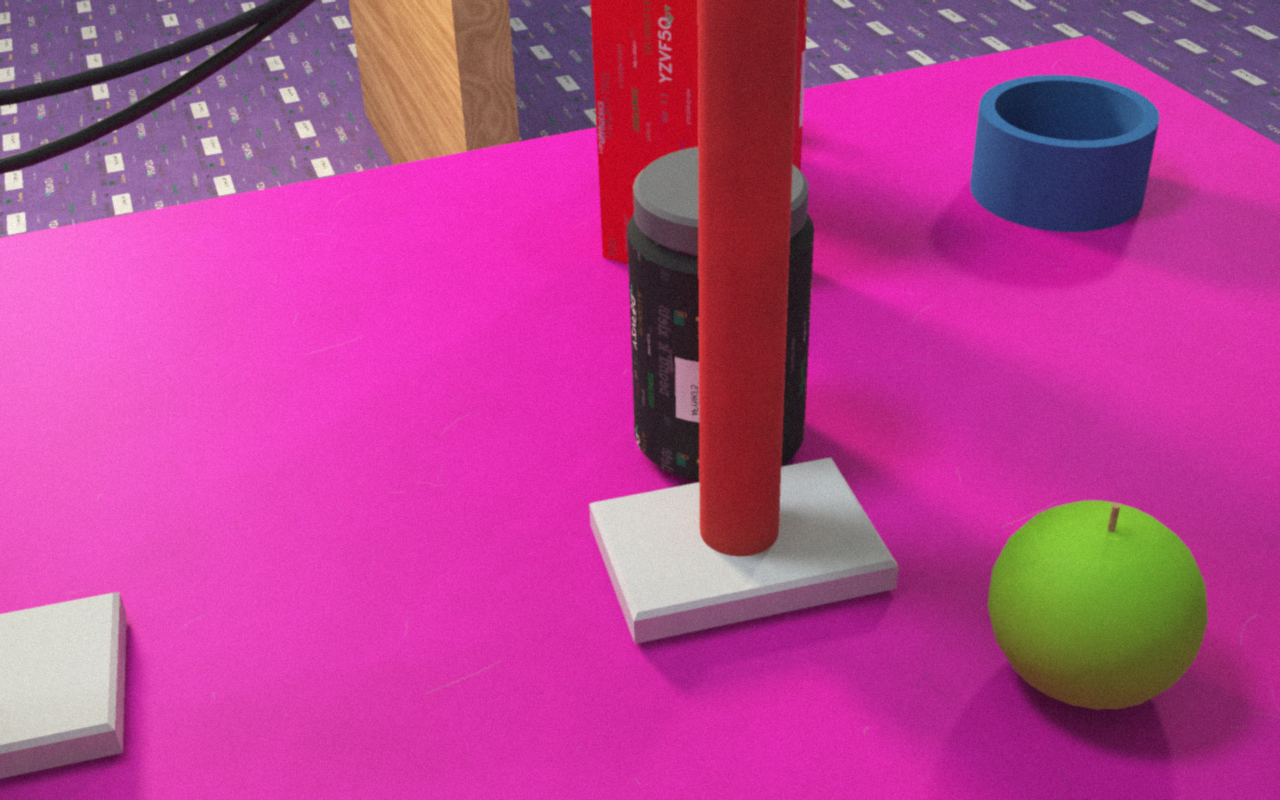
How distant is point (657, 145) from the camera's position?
2.281 ft

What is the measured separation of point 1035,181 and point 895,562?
0.29 m

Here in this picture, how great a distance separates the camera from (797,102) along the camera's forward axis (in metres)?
0.68

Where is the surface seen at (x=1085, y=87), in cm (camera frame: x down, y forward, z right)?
(-17.1, 79.7, 24.3)

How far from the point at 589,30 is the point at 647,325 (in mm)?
2353

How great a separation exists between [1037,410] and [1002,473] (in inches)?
1.94

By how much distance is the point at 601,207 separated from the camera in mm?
732

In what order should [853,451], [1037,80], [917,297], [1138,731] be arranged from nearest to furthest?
[1138,731] → [853,451] → [917,297] → [1037,80]

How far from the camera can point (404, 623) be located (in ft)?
1.76

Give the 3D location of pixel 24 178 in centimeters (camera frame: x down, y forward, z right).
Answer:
(-35.7, 235.4, -99.2)

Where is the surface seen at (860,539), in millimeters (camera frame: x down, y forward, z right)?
(52, 544, 82)

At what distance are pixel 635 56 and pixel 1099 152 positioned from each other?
242mm

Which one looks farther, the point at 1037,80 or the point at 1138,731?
the point at 1037,80

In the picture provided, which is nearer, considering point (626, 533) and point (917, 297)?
point (626, 533)

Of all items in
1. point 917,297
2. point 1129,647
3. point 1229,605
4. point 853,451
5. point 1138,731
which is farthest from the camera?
point 917,297

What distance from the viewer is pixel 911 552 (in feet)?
1.84

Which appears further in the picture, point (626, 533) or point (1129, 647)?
point (626, 533)

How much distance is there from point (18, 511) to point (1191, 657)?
17.69 inches

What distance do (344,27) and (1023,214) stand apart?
2.32 m

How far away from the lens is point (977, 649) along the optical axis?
517mm

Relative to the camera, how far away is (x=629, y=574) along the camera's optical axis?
1.743 feet

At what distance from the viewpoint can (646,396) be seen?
58.4cm

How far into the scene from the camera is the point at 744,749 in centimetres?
48.2
